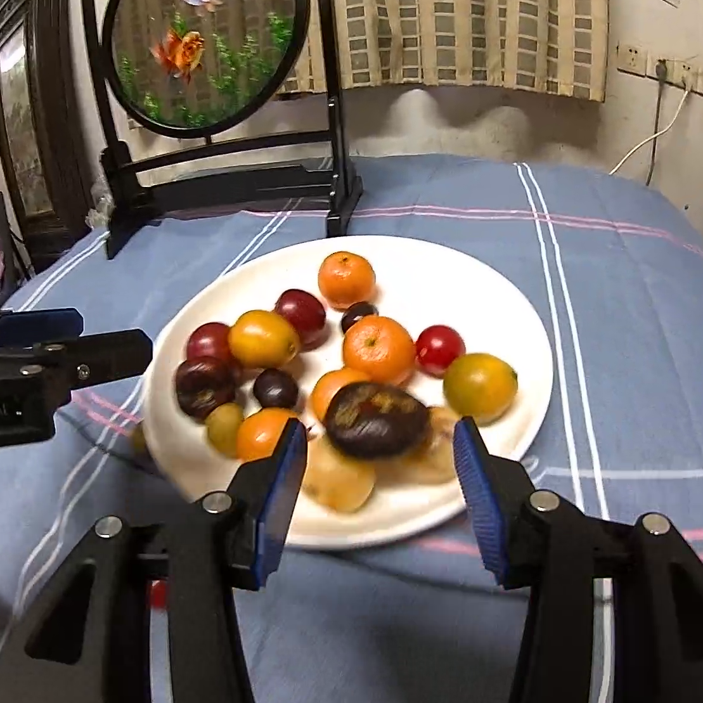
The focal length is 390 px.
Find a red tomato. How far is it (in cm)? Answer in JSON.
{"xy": [438, 345], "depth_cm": 22.6}
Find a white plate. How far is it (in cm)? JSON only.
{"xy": [428, 283], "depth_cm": 30.0}
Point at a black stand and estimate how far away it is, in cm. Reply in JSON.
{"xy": [336, 182], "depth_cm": 39.8}
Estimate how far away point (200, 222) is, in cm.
46.0
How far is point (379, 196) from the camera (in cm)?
46.1
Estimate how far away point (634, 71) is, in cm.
68.3
